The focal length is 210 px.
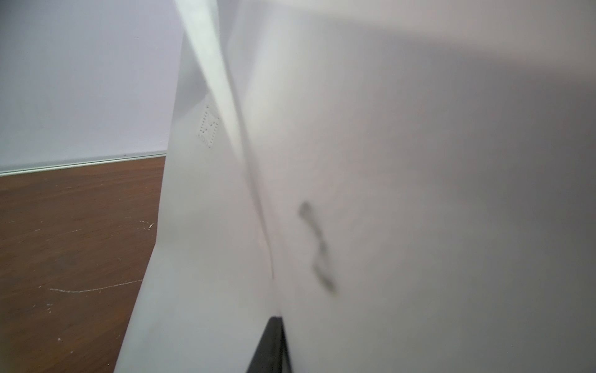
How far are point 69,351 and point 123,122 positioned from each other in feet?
1.311

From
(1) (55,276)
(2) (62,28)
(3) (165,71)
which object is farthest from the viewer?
(3) (165,71)

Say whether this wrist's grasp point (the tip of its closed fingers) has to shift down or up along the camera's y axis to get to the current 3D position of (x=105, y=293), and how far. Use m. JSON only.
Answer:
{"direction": "down", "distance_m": 0.051}

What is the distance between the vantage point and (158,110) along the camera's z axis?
1.550 ft

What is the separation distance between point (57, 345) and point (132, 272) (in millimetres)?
86

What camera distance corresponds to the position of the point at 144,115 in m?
0.456

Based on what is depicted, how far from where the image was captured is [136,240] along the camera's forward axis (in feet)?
1.014

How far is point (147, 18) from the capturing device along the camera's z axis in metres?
0.379

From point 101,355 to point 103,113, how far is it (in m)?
0.404

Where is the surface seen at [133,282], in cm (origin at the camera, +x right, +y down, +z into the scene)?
(-20.8, 9.6, 26.4)

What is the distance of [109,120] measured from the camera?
0.416m

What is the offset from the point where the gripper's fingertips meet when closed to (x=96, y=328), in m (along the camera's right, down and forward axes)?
(-0.213, 0.075, 0.124)

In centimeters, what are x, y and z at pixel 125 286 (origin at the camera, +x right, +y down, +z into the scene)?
(-21.4, 9.8, 25.8)

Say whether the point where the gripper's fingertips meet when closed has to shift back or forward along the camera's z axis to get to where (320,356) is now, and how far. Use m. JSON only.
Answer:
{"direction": "back", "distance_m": 0.026}

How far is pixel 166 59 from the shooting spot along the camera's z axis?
0.432m

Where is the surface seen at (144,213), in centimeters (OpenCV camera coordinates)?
(-25.7, 1.9, 35.0)

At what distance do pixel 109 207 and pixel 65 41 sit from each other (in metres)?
0.249

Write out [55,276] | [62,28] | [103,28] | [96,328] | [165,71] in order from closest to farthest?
[96,328], [55,276], [62,28], [103,28], [165,71]

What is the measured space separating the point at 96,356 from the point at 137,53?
45.9cm

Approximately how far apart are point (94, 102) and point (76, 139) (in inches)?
2.93

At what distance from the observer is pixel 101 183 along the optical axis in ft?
1.209

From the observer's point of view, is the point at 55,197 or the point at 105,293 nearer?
the point at 105,293

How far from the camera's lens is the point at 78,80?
1.170 ft

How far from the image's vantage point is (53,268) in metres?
0.249

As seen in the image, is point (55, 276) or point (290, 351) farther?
point (55, 276)

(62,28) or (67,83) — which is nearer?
(62,28)

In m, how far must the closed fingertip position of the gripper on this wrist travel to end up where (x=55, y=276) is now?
0.321
